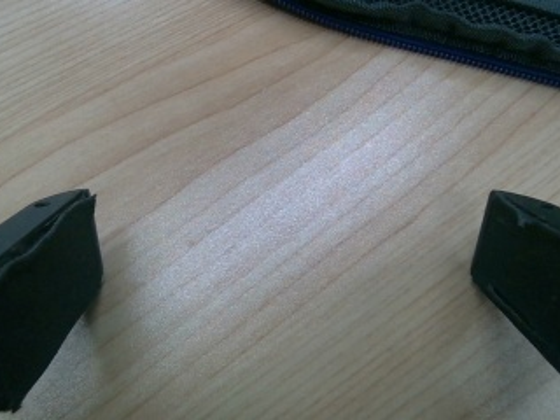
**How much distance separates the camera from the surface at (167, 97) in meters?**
0.117 m

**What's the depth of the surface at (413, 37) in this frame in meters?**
0.126 m

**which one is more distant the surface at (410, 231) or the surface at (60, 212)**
the surface at (410, 231)

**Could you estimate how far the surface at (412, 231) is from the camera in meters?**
0.105 m

